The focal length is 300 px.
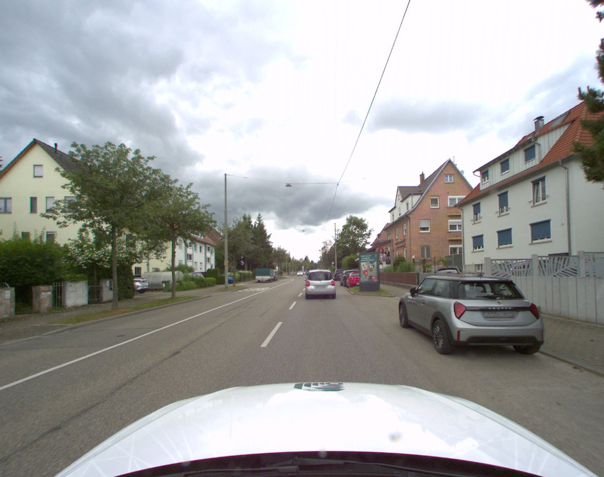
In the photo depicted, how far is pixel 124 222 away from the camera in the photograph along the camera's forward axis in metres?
12.0

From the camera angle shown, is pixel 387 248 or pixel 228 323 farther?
pixel 387 248

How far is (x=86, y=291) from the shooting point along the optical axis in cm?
1454

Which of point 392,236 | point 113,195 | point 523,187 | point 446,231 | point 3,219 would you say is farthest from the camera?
point 392,236

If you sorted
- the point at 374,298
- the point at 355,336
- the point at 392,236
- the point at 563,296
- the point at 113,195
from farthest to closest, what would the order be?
1. the point at 392,236
2. the point at 374,298
3. the point at 113,195
4. the point at 563,296
5. the point at 355,336

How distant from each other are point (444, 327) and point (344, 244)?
59.8 meters

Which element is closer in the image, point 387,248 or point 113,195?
point 113,195

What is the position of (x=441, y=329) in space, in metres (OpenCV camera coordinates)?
(2.51, 1.62, 5.17)

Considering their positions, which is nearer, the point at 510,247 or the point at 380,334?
the point at 380,334

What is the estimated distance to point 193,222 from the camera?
18349 mm

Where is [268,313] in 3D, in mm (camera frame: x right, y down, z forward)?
(-1146, 2640, 10507)

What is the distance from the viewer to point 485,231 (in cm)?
2522

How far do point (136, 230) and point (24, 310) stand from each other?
510 centimetres

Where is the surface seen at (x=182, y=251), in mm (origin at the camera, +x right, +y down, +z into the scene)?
(-16510, 1979, 42942)

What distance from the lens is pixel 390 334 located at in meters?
6.74

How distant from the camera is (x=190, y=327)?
8274 millimetres

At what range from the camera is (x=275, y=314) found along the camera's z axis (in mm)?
10439

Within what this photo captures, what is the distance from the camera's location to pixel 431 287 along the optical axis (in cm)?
631

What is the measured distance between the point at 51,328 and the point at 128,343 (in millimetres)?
4229

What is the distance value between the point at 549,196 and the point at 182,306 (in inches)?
894

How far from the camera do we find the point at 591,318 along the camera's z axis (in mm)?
6978

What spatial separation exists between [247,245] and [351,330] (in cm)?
2559

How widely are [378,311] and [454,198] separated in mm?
31122
